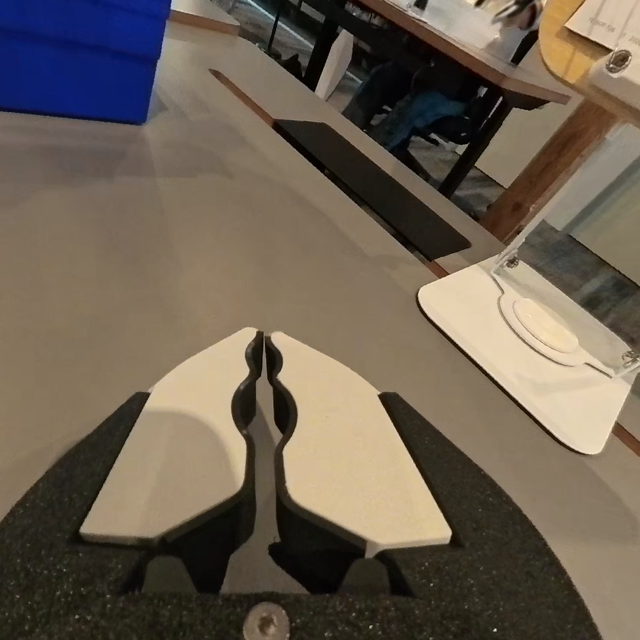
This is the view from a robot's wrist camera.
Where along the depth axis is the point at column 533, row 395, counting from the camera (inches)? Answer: 11.8 in
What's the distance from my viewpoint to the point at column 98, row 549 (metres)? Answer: 0.053 m
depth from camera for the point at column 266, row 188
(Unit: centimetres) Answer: 35.4 cm
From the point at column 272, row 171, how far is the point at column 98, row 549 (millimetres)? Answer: 375 mm
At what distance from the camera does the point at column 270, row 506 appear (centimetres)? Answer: 15.6 cm
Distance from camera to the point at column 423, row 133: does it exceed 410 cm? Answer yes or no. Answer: No
